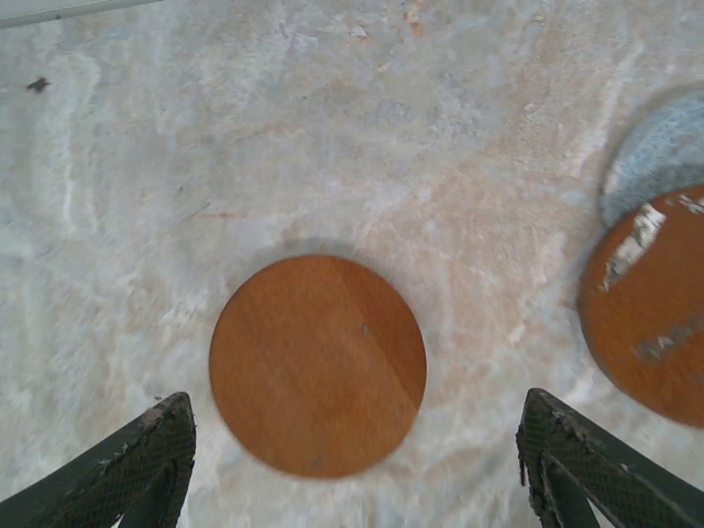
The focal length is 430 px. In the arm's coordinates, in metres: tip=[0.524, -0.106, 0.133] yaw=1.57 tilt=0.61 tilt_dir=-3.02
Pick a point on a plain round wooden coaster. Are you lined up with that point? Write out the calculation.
Plain round wooden coaster: at (317, 365)
Going straight down, the gripper lands at: (376, 363)
Offset right in the image ≈ -0.029 m
Offset up in the image ≈ -0.002 m
Image right, in the arm's axes = (cos(yaw), sin(yaw)) = (cos(1.57), sin(1.57)) = (0.001, 1.000)
Image up, in the arm's axes = (-sin(yaw), cos(yaw)) = (-1.000, 0.001)
Move = offset right × image right + offset up × image up = -0.029 × (0.001, 1.000) + (-0.002) × (-1.000, 0.001) = (0.002, -0.029) m
New position = tip + move = (0.524, -0.106) + (0.002, -0.029) = (0.526, -0.135) m
Distance to move = √(0.002² + (-0.029)²) = 0.029 m
Lined up (within 0.02 m)? 0.029 ≥ 0.02, so no
